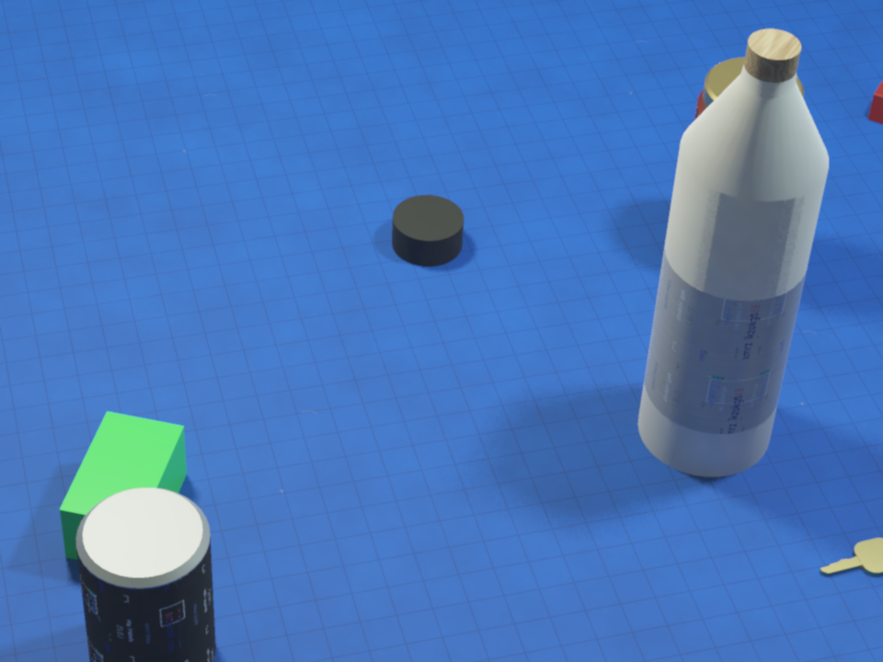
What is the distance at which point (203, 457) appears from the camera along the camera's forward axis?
1.346 m

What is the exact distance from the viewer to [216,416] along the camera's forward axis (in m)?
1.373

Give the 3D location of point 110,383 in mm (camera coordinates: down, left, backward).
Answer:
(35, 222, -1392)

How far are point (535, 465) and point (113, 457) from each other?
274 millimetres

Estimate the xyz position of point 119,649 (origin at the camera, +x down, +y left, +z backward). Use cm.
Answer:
(17.9, 18.1, -116.8)

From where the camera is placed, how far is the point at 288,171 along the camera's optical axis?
5.135ft

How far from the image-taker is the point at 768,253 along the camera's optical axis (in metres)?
1.222

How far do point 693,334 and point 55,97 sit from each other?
23.64 inches

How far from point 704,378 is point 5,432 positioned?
454mm

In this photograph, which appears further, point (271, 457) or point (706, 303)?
point (271, 457)

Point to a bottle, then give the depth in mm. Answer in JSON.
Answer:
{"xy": [733, 268], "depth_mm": 1230}

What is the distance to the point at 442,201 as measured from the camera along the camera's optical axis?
150.8cm

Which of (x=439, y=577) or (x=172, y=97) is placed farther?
(x=172, y=97)

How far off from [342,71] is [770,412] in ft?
1.668

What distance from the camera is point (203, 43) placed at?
1681 mm

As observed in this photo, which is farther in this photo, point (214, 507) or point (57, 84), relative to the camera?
point (57, 84)

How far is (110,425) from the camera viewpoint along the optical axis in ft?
4.274

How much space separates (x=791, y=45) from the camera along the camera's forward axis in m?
1.172
